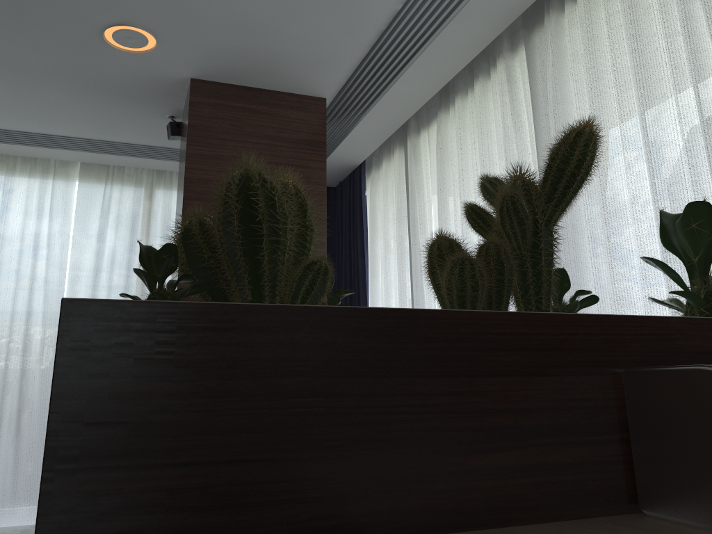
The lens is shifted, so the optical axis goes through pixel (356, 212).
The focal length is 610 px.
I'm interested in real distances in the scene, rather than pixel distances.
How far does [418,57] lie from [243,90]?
1019mm

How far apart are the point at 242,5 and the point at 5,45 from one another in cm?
128

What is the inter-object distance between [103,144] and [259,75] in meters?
1.57

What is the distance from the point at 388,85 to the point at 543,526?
312 cm

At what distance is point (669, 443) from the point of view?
0.60 m

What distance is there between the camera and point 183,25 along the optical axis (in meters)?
2.93

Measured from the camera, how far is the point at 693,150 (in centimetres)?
202

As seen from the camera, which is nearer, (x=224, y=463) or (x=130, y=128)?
(x=224, y=463)

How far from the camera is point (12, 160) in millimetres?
4551

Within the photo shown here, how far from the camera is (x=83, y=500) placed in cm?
47

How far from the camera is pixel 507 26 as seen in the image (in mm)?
2972

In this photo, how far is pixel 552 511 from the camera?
1.98 feet

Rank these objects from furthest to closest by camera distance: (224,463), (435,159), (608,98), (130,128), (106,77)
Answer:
(130,128) > (435,159) > (106,77) > (608,98) > (224,463)

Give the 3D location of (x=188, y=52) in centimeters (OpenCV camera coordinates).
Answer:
(-87, -82, 317)

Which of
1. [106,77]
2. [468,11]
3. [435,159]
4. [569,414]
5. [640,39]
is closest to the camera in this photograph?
[569,414]

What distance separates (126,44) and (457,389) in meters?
2.95

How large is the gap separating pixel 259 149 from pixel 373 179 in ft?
4.73

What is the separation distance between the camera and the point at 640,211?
222 centimetres

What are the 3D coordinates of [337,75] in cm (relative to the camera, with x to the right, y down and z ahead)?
(-10, -76, 342)

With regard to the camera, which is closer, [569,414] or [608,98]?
[569,414]

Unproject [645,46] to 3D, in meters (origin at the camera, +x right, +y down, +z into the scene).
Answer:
(1.06, -0.61, 2.24)

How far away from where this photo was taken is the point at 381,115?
12.9ft
